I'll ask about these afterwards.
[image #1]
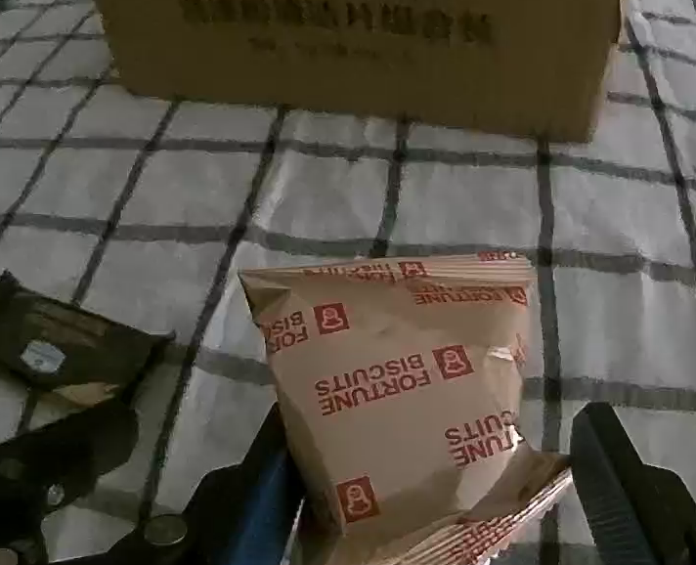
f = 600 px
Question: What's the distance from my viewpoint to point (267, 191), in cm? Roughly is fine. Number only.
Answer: 24

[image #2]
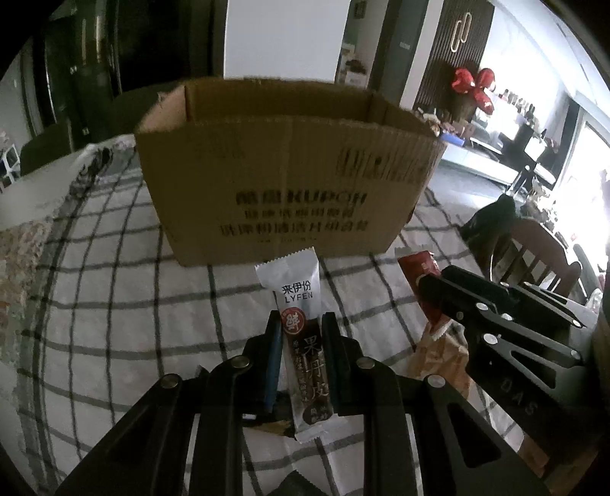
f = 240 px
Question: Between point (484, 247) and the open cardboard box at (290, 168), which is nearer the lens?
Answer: open cardboard box at (290, 168)

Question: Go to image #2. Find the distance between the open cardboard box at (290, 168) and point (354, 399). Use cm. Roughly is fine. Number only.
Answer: 14

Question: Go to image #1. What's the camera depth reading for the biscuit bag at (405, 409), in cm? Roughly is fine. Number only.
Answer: 10

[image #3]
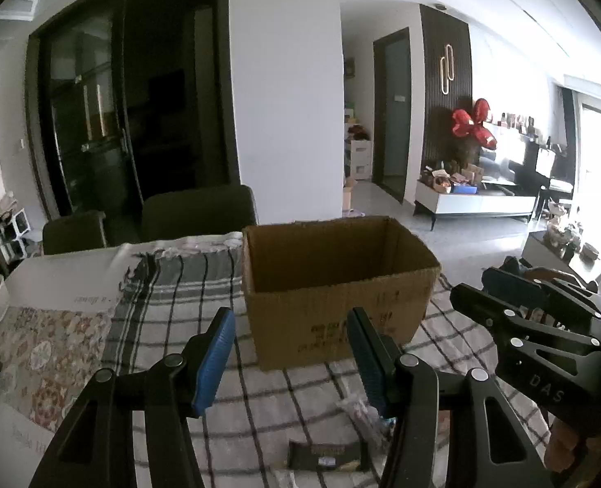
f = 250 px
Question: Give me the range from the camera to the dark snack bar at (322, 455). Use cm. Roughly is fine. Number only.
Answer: 20

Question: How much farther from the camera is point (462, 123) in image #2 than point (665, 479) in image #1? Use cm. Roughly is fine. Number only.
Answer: 162

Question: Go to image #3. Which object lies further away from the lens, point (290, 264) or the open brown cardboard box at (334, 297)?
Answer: point (290, 264)

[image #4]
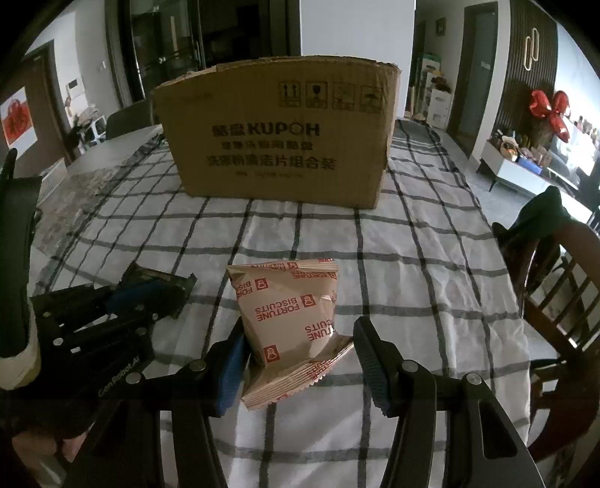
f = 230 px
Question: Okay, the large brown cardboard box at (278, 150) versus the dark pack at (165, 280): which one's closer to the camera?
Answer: dark pack

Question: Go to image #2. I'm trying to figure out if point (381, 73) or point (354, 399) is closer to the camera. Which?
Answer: point (354, 399)

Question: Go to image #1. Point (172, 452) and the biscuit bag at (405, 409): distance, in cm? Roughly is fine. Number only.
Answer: 10

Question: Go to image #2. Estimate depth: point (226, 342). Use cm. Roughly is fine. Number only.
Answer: 18

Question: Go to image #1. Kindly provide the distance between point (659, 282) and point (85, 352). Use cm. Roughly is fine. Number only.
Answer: 20

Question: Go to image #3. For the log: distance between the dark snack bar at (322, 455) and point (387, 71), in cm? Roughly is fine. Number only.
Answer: 355

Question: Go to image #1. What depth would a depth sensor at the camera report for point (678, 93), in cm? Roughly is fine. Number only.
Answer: 26

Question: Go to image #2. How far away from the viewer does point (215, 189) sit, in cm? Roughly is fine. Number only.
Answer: 15

